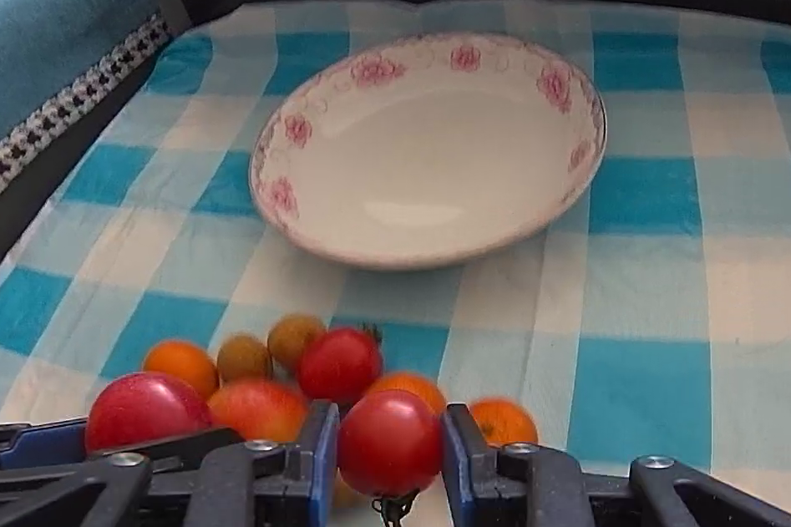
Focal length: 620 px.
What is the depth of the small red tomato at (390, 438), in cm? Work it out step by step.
True size ≈ 2.4 cm
Edges: (390, 389), (390, 497)
Size in the image = 497 − 389 = 108 px
Distance from the camera = focal length × true size / size in the image = 620 × 2.4 / 108 = 13.8 cm
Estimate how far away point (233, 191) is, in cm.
36.5
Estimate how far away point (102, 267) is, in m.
0.344
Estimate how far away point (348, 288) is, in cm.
29.9
